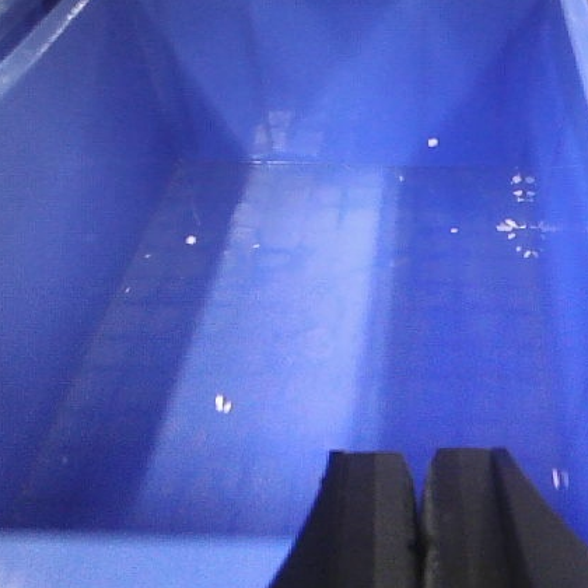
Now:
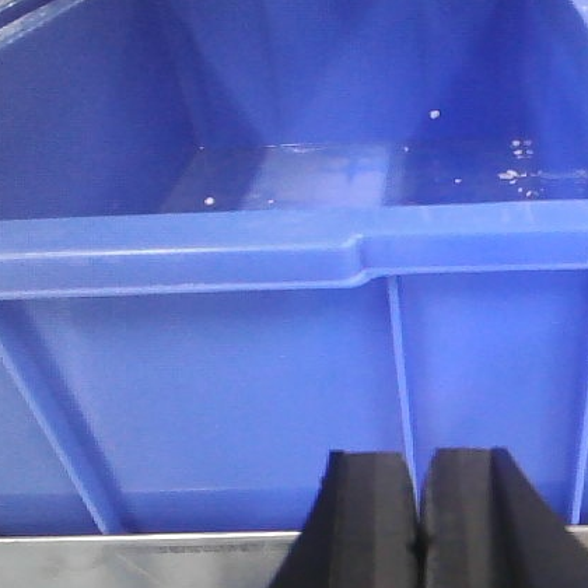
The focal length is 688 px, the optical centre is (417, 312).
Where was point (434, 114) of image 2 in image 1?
[432, 142]
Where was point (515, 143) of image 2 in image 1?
[516, 180]
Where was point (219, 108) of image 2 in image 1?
[201, 121]
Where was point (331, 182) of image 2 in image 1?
[321, 220]
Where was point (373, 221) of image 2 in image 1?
hidden
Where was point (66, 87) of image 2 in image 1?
[35, 159]
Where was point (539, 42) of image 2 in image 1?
[552, 102]
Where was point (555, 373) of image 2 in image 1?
out of view
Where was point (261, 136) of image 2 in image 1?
[246, 151]
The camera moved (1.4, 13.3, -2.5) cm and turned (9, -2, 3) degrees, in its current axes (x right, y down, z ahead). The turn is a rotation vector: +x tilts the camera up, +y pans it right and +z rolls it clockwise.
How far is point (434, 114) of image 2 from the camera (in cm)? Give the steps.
In image 1: (432, 142)
Lens distortion: small
With the camera's turn undone = (432, 142) rotated by (-9, 2, -3) degrees = (449, 252)
Parallax in y = 252 − 114 = 138 px
Pixels from centre = 252 − 312 = -60 px
Depth = (focal length × move down − pixels from centre × move ahead) ÷ parallax = (688 × 13.3 − (-60) × (-2.5)) ÷ 138 = (9150.4 − 150) ÷ 138 = 9000.4 ÷ 138 = 65.2 cm
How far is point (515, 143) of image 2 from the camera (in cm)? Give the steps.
In image 1: (516, 180)
Lens distortion: small
With the camera's turn undone = (516, 180) rotated by (-9, 2, -3) degrees = (535, 284)
Parallax in y = 284 − 143 = 141 px
Pixels from centre = 284 − 312 = -28 px
Depth = (focal length × move down − pixels from centre × move ahead) ÷ parallax = (688 × 13.3 − (-28) × (-2.5)) ÷ 141 = (9150.4 − 70) ÷ 141 = 9080.4 ÷ 141 = 64.4 cm
